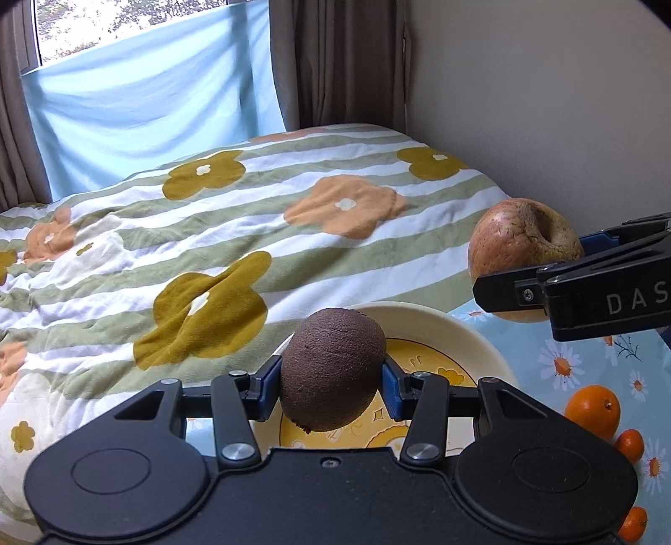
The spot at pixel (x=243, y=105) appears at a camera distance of 118.6cm.
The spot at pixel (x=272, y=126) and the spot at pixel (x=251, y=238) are 90.9cm apart.
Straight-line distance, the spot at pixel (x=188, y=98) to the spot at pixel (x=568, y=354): 146.0cm.
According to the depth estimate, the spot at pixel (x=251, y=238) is 66.7cm from the camera.
